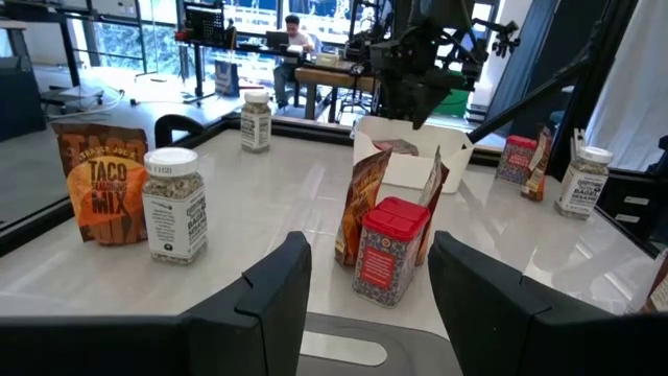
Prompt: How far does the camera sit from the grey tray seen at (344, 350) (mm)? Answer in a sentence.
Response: I'd say 280 mm.

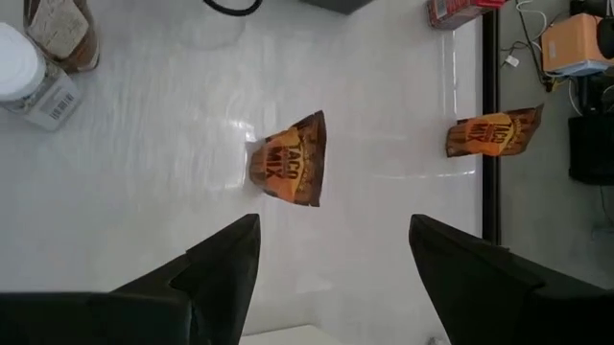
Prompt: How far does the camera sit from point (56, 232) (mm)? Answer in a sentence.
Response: I'd say 267 mm.

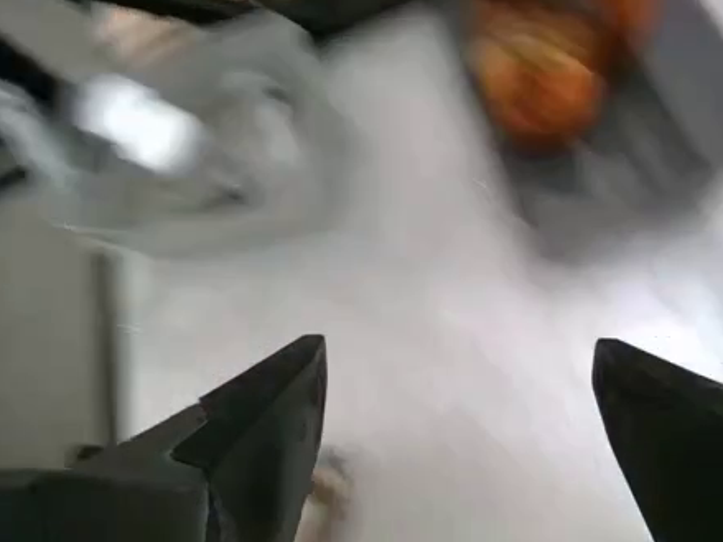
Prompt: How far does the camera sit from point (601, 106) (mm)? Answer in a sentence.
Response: I'd say 359 mm.

